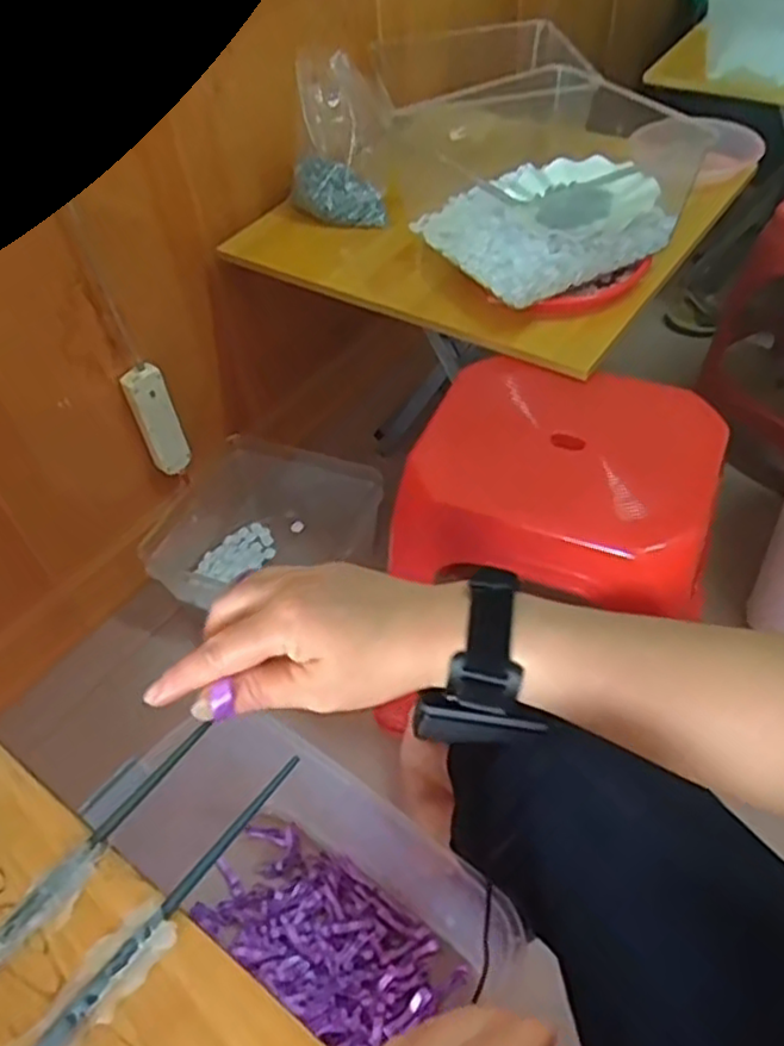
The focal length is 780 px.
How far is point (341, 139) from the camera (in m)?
1.073
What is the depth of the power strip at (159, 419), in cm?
122.9
